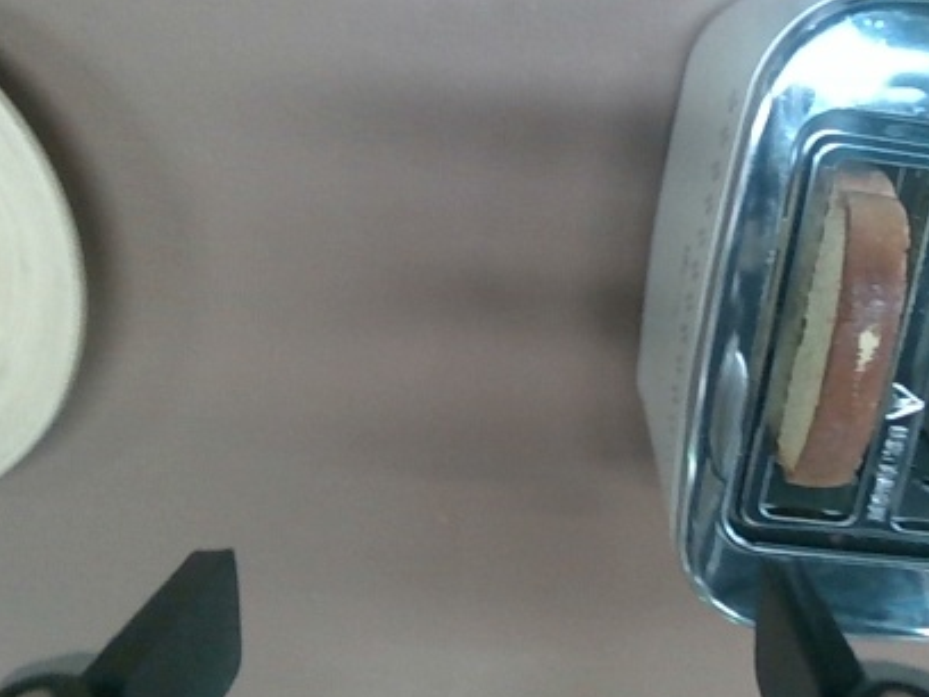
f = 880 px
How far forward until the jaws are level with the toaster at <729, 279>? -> 6.0in
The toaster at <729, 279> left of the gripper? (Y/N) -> N
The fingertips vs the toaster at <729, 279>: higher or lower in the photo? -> lower
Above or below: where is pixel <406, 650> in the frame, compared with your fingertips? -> below
